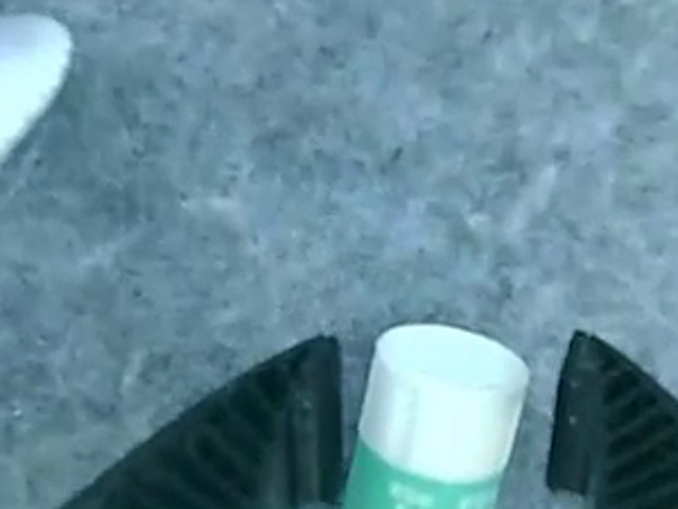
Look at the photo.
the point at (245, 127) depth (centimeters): 13
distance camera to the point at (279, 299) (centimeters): 14
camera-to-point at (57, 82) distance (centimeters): 14
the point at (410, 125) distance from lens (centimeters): 13
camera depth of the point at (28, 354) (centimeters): 15
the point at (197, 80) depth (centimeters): 13
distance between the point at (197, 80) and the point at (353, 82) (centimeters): 2
